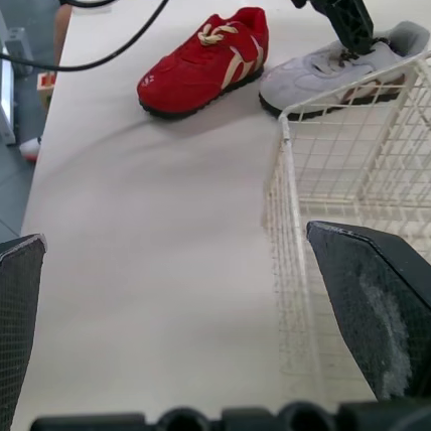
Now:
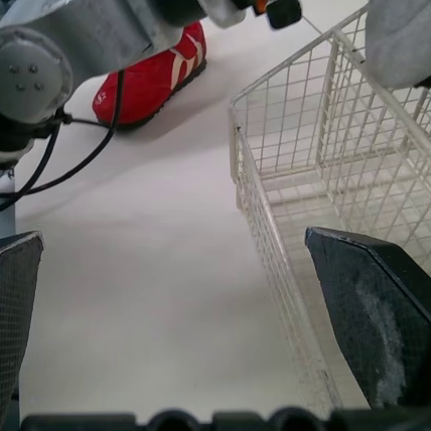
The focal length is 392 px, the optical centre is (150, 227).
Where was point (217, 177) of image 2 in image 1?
[248, 189]
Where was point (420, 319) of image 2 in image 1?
on the gripper
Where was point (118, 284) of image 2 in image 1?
[119, 275]
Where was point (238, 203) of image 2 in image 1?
[263, 222]
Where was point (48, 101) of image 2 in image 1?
moved
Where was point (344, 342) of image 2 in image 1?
on the gripper
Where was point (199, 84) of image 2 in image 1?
[252, 90]
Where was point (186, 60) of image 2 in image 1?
[244, 63]
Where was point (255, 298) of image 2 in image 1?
[259, 326]
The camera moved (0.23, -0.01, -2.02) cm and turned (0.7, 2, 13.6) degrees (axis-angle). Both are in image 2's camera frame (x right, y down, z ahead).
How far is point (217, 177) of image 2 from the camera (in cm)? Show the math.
Match in image 1: (248, 189)
Lens distortion: small
With the camera's turn undone = (248, 189) rotated by (-0.7, -2, -13.6) degrees = (223, 174)
Shift in x = 223 - 217 = 6 px, too small to triangulate
Depth: about 36.7 cm
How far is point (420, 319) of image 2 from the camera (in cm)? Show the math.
Match in image 1: it moves with the camera, so can't triangulate
Depth: about 6.1 cm
